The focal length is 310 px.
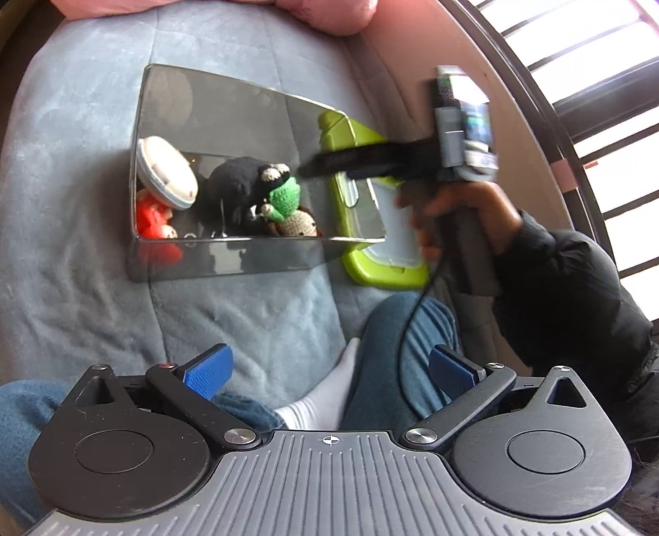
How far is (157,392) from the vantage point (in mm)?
78

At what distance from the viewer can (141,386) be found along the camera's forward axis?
0.081 metres

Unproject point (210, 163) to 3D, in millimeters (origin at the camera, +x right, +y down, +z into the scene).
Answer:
(-173, -165, 406)

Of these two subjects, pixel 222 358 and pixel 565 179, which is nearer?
pixel 222 358

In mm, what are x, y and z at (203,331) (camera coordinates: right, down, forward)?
(-148, 68, 341)

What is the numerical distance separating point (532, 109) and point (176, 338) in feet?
2.779

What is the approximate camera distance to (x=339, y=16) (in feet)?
2.012

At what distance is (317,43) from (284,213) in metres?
0.681

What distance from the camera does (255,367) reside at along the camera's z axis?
36.6 cm

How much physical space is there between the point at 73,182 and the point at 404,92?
0.817m

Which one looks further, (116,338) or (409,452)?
(116,338)

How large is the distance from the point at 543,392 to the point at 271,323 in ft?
1.184

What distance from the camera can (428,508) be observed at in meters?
0.041

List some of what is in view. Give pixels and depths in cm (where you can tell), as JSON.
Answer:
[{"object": "barred window", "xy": [576, 62]}, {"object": "black crochet plush", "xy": [239, 186], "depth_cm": 36.3}, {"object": "pink pillow", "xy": [322, 17], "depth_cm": 62.4}, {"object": "white round tin", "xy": [165, 174]}, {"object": "blue-grey cushion", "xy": [82, 123]}, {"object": "lime-green lidded box", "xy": [371, 264], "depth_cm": 51.4}]

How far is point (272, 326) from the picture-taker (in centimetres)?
40.2

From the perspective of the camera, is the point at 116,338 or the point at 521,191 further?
the point at 521,191

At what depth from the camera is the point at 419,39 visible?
65.5 centimetres

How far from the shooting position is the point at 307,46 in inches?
26.34
